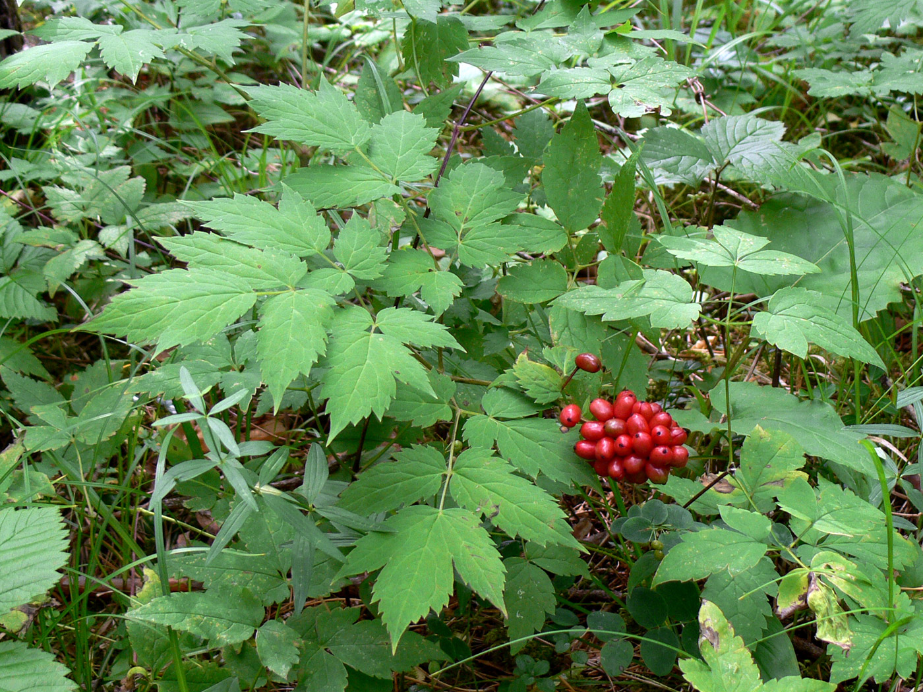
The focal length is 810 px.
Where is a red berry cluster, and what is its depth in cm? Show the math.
Position in the image: (629, 438)
Edges: (560, 416), (687, 458)
Size in pixels = sqrt((687 - 560)^2 + (458 - 416)^2) = 134 px
Real size: about 5.9 cm
Distance = focal length * real size / size in pixels = 810 * 5.9 / 134 = 35.7 cm
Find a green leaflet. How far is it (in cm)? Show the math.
Position in the image: (427, 564)
Edges: (341, 573), (496, 549)
Size in pixels = sqrt((496 - 341)^2 + (573 - 549)^2) = 157 px
Real size: about 6.1 cm
Distance = focal length * real size / size in pixels = 810 * 6.1 / 157 = 31.5 cm
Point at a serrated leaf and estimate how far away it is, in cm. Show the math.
Position in the image: (175, 306)
Edges: (89, 323), (255, 293)
Size in pixels = sqrt((255 - 89)^2 + (323 - 293)^2) = 169 px
Real size: about 6.9 cm
Distance = focal length * real size / size in pixels = 810 * 6.9 / 169 = 33.1 cm
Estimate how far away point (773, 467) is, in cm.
36.4
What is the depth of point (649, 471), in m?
0.359
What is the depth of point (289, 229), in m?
0.375
